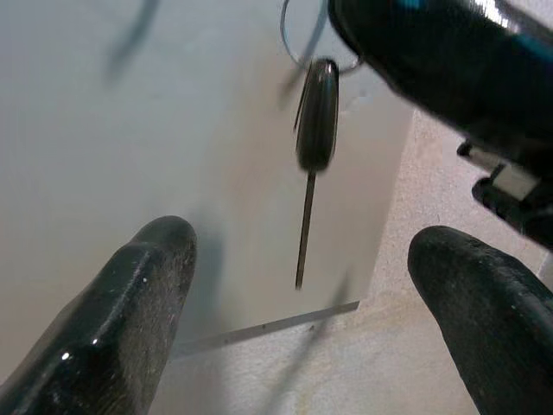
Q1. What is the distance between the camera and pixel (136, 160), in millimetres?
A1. 127mm

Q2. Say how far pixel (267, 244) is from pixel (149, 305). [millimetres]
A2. 103mm

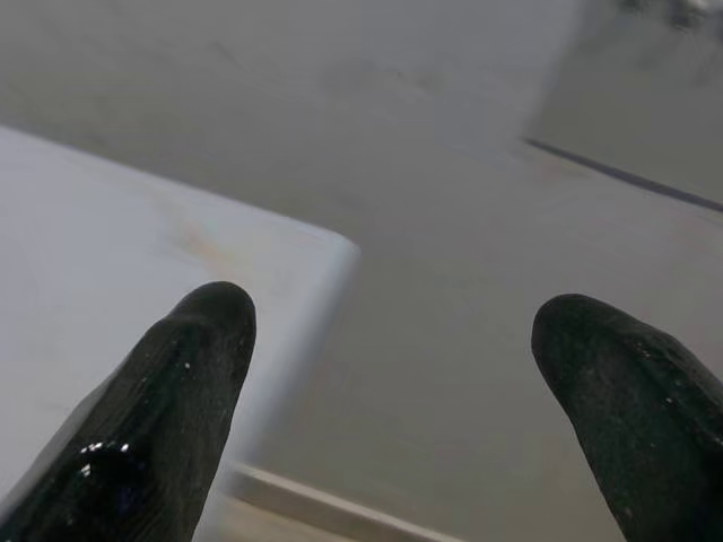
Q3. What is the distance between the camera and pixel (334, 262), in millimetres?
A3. 406mm

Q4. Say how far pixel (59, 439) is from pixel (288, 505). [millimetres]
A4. 981mm

